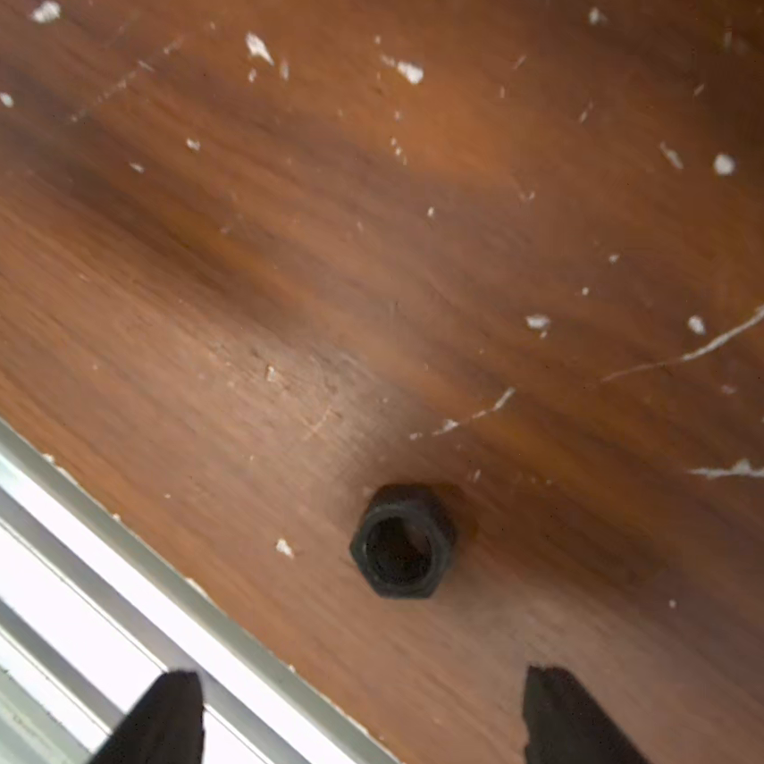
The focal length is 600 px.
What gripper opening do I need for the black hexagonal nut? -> Just about 0.022 metres.
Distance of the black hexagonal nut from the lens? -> I'd say 0.139 metres.
